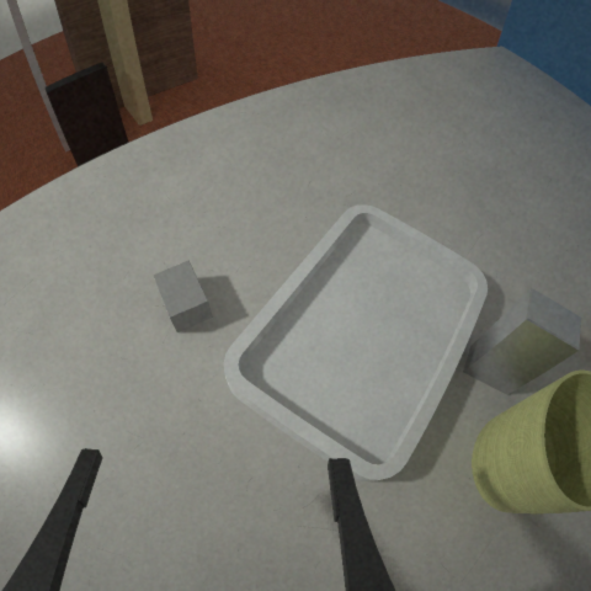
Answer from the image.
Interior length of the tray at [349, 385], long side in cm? 15.3 centimetres
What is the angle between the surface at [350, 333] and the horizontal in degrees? 0 degrees
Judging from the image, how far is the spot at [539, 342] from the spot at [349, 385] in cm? 11.3 centimetres
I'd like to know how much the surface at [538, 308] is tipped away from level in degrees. 0 degrees
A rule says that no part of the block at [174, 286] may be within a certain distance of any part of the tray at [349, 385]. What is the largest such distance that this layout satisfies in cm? 2.9 centimetres
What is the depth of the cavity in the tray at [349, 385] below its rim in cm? 1.2 centimetres
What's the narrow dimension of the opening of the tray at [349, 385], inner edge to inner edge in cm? 10.3 centimetres
